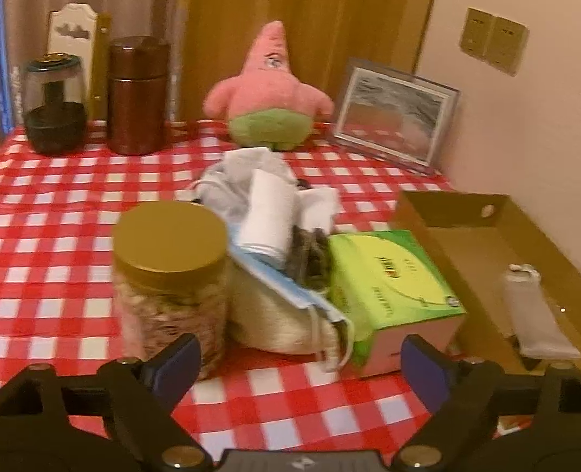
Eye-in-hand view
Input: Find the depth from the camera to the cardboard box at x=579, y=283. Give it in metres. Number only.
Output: 0.447
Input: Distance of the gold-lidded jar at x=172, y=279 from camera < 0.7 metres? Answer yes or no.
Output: Yes
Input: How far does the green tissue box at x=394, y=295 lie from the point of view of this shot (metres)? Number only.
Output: 0.344
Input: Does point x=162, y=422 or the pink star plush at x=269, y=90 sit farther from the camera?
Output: pink star plush at x=269, y=90
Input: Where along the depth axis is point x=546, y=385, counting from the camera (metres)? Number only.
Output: 0.074
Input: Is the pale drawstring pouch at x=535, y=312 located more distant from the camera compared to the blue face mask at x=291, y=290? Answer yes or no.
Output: Yes
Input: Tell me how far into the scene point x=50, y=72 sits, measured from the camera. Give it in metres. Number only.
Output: 0.544
